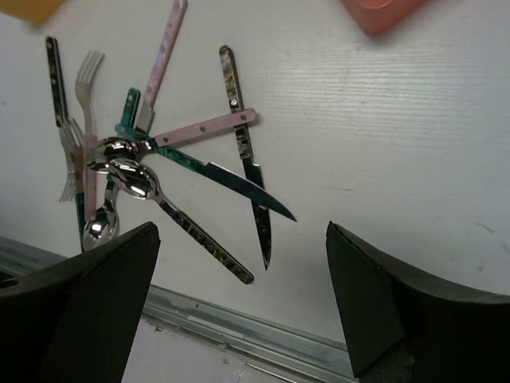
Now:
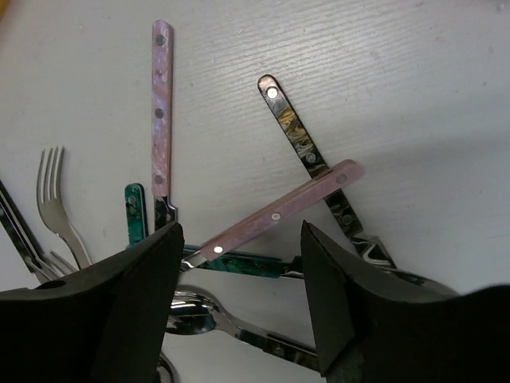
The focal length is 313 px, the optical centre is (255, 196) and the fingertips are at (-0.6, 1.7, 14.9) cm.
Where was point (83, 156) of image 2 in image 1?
[113, 62]
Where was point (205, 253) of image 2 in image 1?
[158, 140]
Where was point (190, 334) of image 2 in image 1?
[134, 195]
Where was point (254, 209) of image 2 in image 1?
[194, 122]
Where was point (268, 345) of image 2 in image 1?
[175, 215]
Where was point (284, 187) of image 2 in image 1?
[215, 114]
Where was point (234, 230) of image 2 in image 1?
[178, 132]
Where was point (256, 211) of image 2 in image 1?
[194, 124]
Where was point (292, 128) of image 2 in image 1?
[229, 81]
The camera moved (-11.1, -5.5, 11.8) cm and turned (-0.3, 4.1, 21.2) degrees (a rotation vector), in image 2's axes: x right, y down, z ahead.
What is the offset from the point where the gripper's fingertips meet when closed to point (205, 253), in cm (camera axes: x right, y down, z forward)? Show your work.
Same point in image 1: (158, 140)
Lens distortion: small
Corrected for the turn = (158, 140) rotated by (0.3, -4.1, -21.2) degrees = (119, 181)
Parallax in x = 119 - 205 = -86 px
Pixels from centre = 119 - 255 = -136 px
Depth = (focal length * move right - pixels from centre * move ahead) / parallax = (313 * (-11.1) - (-136) * 11.8) / (-86) = (-3474.3 - (-1604.8)) / (-86) = -1869.5 / (-86) = 21.7 cm
Right of the camera = (x - centre x) * depth / focal length = (205 - 255) * 21.7 / 313 = -3.5 cm
Down from the camera = (y - centre y) * depth / focal length = (253 - 196) * 21.7 / 313 = 4.0 cm
Offset = (right, down, depth) - fingertips = (-3.5, 4.0, 21.7) - (-0.6, 1.7, 14.9) = (-2.9, 2.3, 6.8) cm
Between the fingers? no
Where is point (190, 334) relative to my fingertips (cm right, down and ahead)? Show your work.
Same point in image 1: (134, 195)
Lens distortion: small
Corrected for the turn = (134, 195) rotated by (0.3, -4.1, -21.2) degrees = (116, 243)
Parallax in y = 243 - 334 = -91 px
Pixels from centre = 243 - 196 = 47 px
Depth = (focal length * move down - pixels from centre * move ahead) / parallax = (313 * (-5.5) - 47 * 11.8) / (-91) = (-1721.5 - 554.6) / (-91) = -2276.1 / (-91) = 25.0 cm
Right of the camera = (x - centre x) * depth / focal length = (190 - 255) * 25.0 / 313 = -5.2 cm
Down from the camera = (y - centre y) * depth / focal length = (334 - 196) * 25.0 / 313 = 11.0 cm
Offset = (right, down, depth) - fingertips = (-5.2, 11.0, 25.0) - (-0.6, 1.7, 14.9) = (-4.6, 9.3, 10.1) cm
Between the fingers? no
